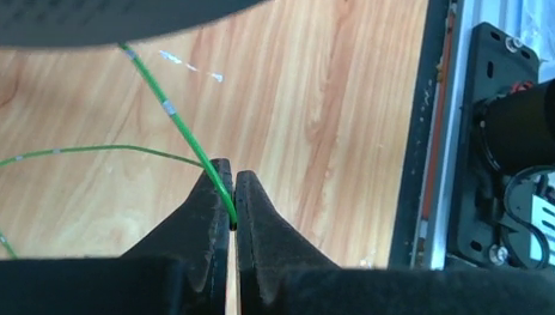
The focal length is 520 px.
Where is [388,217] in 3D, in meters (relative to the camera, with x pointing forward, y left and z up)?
(0.356, -0.073, -0.039)

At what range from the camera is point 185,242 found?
0.291 ft

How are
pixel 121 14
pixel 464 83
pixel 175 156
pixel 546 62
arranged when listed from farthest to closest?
pixel 546 62 > pixel 464 83 > pixel 175 156 > pixel 121 14

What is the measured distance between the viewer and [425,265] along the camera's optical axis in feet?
1.22

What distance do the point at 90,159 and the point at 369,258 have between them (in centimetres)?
18.4

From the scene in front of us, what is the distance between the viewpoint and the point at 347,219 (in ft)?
1.11

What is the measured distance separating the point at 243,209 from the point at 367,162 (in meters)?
0.26

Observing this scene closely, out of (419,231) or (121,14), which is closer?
(121,14)

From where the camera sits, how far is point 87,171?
0.878 ft

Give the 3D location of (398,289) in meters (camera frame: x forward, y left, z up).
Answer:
(0.035, -0.008, -0.008)

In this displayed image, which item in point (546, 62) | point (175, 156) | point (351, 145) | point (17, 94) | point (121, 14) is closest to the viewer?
point (121, 14)

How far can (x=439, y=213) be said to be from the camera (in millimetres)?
381

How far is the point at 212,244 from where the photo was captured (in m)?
0.09

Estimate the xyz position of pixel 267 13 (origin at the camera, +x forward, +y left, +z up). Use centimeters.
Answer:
(34.5, 0.7, 9.8)

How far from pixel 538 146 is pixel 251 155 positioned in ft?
0.65

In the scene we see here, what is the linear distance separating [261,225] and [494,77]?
0.38 m

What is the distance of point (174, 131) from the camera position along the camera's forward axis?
295 millimetres

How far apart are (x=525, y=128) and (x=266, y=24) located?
192 millimetres

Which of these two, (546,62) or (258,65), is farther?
(546,62)

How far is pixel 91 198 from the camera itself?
0.872ft

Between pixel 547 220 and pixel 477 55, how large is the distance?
14.2 cm

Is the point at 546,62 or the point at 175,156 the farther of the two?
the point at 546,62

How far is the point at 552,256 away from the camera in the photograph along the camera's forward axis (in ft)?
1.39
